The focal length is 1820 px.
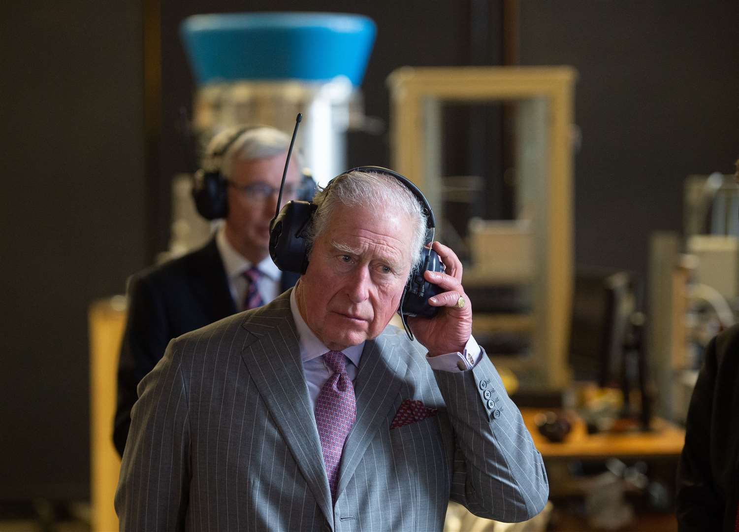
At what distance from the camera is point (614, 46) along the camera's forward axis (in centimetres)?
1108

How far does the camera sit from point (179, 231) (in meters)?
8.23

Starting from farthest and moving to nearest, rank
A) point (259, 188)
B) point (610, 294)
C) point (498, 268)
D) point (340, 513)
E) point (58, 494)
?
point (58, 494)
point (498, 268)
point (610, 294)
point (259, 188)
point (340, 513)

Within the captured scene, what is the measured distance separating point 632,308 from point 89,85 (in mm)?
4221

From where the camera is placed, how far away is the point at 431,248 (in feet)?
9.73

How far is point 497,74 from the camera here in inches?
364

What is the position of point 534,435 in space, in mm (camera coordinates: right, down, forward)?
(678, 695, 7453)

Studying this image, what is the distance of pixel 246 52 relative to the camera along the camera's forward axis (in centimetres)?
820

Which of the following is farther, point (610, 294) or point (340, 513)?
point (610, 294)

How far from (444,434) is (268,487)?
39 cm

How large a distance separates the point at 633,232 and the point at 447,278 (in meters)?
8.38

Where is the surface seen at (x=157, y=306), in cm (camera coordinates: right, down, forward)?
(-48, 9, 411)

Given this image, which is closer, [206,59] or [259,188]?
[259,188]

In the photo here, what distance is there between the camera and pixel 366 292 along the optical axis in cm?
280

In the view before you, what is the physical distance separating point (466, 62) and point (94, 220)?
2.48 m

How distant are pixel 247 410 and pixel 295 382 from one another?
0.10 meters

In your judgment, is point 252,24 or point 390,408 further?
point 252,24

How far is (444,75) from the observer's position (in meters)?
9.20

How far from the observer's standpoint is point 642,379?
7488mm

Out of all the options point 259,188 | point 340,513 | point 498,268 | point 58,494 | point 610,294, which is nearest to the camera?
point 340,513

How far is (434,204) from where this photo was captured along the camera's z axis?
958 cm

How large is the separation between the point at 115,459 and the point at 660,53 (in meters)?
5.41

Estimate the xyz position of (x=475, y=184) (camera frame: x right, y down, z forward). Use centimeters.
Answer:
(64, -49, 1099)
